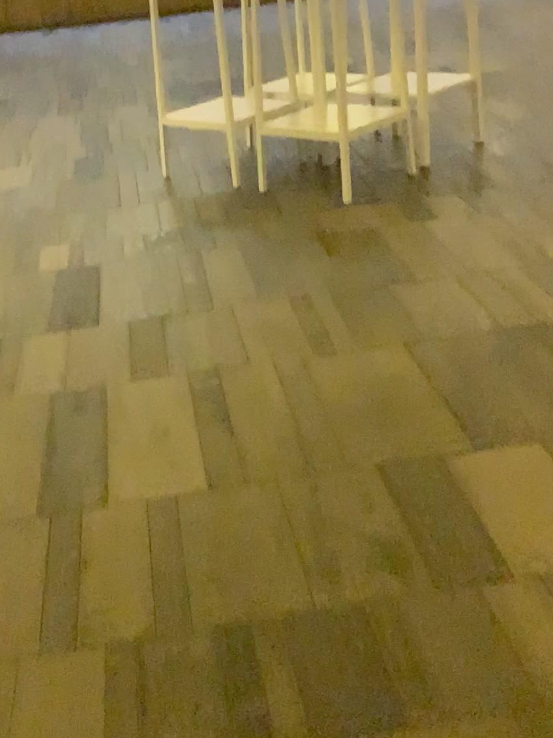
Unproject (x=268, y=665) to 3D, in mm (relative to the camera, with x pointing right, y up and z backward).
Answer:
(-14, -491, -1755)

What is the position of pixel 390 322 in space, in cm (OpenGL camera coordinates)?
(33, 13, -299)

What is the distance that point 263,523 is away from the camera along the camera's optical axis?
6.98ft

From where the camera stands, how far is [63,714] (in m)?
1.68

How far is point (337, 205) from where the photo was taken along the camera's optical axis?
403 cm

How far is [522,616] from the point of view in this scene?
181cm

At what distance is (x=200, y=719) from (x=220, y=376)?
1231 millimetres

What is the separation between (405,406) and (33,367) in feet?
3.54

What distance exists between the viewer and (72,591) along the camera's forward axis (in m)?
1.97

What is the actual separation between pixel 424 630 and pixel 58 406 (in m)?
1.25

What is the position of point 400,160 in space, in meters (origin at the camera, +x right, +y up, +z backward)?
(0.53, 0.89, -4.44)

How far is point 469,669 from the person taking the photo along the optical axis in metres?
1.71

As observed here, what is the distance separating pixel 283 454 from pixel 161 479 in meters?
0.28

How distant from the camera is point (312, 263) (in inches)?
137

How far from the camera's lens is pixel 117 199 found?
435cm

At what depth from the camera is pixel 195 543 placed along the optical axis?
2083 mm
